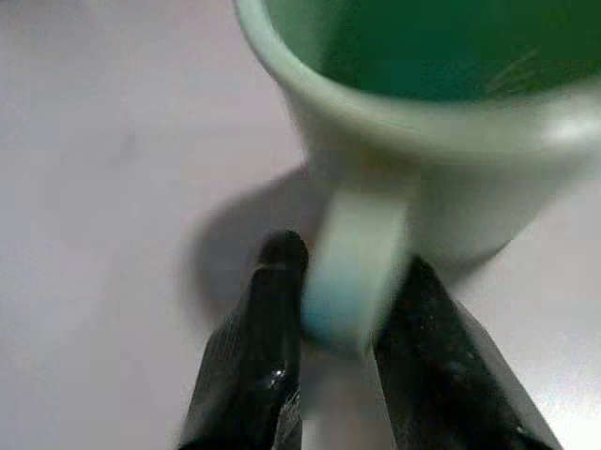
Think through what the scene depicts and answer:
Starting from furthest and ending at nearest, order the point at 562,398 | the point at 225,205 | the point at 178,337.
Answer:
1. the point at 225,205
2. the point at 178,337
3. the point at 562,398

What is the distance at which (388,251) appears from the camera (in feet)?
0.20

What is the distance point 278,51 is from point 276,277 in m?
0.04

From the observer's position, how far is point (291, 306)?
0.221 feet

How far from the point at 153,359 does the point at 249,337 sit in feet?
0.23

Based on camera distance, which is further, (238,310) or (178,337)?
(178,337)

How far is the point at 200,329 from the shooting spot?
0.12m

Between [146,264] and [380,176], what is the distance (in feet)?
0.34

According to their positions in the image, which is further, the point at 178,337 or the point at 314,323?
the point at 178,337

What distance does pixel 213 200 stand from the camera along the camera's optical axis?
0.15m

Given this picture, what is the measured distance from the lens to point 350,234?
0.06m

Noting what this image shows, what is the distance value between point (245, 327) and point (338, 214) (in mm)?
25

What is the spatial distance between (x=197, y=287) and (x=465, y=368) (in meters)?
0.09

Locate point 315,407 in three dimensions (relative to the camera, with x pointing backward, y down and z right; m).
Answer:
(-0.087, 0.043, 0.003)

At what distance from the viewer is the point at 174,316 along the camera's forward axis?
0.401ft

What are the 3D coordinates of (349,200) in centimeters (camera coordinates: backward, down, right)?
(-6.4, -0.3, 0.8)

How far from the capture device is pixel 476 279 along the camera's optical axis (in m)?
0.11

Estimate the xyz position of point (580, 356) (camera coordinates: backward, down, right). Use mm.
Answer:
(-98, 35, 73)

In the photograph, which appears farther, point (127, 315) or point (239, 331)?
point (127, 315)

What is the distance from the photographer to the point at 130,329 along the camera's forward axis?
12.2cm

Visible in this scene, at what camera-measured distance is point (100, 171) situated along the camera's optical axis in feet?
0.58

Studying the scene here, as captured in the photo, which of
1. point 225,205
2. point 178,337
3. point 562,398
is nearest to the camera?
point 562,398
